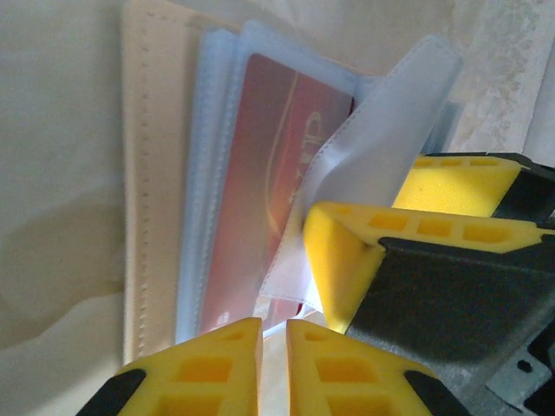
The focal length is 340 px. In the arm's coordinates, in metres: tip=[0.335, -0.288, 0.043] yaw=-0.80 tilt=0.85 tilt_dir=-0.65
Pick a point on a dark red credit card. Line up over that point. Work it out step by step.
Dark red credit card: at (260, 165)
Where the gripper would land: (228, 307)
Gap right in the picture ≈ 0.012 m
Gap up in the picture ≈ 0.043 m
Picture right, in the arm's axes = (cos(yaw), sin(yaw)) = (cos(-0.80), sin(-0.80)) = (0.697, -0.717)
Picture up, in the arm's axes = (-sin(yaw), cos(yaw)) = (0.717, 0.697)
Move = gap right × picture right + gap up × picture up = 0.012 × (0.697, -0.717) + 0.043 × (0.717, 0.697) = (0.039, 0.021) m
New position = tip + move = (0.335, -0.288) + (0.039, 0.021) = (0.374, -0.267) m
Length of the move = √(0.039² + 0.021²) = 0.044 m
Lined up before moving (within 0.02 m)? 0.044 ≥ 0.02, so no
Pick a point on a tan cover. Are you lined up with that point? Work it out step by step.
Tan cover: at (149, 173)
Where the gripper would land: (228, 307)
Gap right in the picture ≈ -0.019 m
Gap up in the picture ≈ 0.045 m
Picture right, in the arm's axes = (cos(yaw), sin(yaw)) = (cos(-0.80), sin(-0.80)) = (0.697, -0.717)
Picture up, in the arm's axes = (-sin(yaw), cos(yaw)) = (0.717, 0.697)
Move = gap right × picture right + gap up × picture up = -0.019 × (0.697, -0.717) + 0.045 × (0.717, 0.697) = (0.019, 0.045) m
New position = tip + move = (0.335, -0.288) + (0.019, 0.045) = (0.354, -0.243) m
Length of the move = √(0.019² + 0.045²) = 0.049 m
Lined up (within 0.02 m)? 0.049 ≥ 0.02, so no
